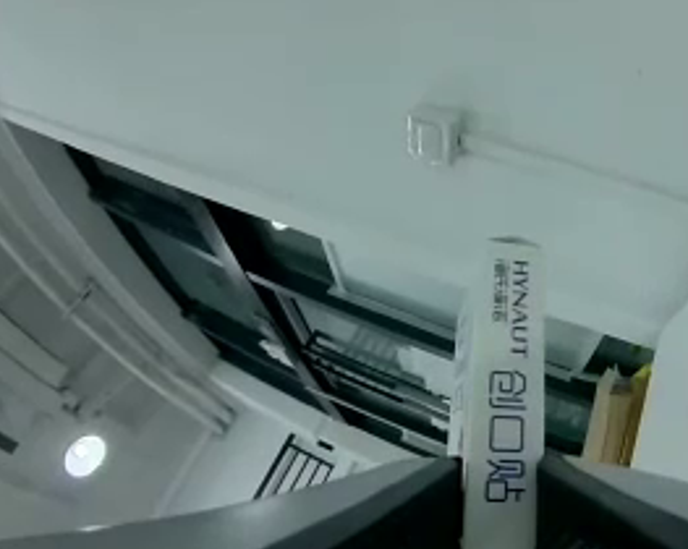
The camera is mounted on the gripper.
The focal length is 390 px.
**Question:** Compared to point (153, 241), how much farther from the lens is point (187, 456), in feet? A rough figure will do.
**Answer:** 4 ft farther.

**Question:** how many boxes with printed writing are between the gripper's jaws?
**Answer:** one

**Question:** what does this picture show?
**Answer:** a tilted view of a room with white walls and dark-framed windows, with a gripper holding a slim white box marked hynaut in the foreground.

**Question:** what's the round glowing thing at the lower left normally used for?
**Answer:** lighting up the room

